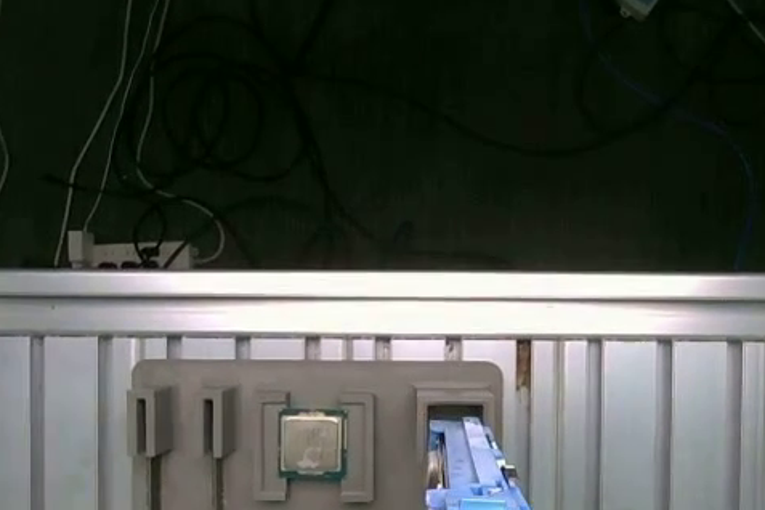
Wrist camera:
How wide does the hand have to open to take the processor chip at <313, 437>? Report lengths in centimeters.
3.6 cm
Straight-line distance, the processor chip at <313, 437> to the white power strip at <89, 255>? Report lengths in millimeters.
1037 mm
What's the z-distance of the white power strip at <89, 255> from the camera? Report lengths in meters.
1.190 m
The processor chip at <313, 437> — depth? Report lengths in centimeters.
34.2 cm
